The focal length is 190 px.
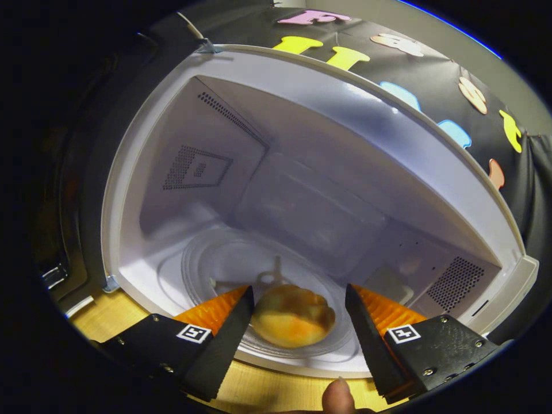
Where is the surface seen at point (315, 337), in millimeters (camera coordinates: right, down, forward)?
(24, 105, 99)

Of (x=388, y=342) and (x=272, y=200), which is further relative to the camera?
(x=272, y=200)

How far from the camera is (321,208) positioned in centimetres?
30.9

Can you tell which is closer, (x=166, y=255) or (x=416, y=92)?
(x=166, y=255)

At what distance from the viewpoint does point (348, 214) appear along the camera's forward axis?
11.81 inches

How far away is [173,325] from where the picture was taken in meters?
0.068

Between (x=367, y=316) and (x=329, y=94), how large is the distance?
133mm

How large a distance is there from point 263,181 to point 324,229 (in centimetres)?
14.2

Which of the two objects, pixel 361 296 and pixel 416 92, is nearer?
pixel 361 296

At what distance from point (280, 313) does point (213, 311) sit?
46 millimetres

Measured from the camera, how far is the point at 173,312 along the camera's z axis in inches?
4.52

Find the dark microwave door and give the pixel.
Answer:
[73, 201]

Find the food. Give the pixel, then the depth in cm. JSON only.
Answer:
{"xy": [292, 316], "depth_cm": 10.6}

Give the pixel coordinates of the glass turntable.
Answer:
[217, 264]

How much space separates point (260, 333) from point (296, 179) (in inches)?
10.14

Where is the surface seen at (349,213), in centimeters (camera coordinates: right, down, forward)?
(12.3, 1.2, 29.9)

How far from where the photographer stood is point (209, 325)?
3.18 inches

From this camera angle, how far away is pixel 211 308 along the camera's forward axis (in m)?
0.100

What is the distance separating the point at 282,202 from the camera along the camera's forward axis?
321 millimetres

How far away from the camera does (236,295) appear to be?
121 millimetres
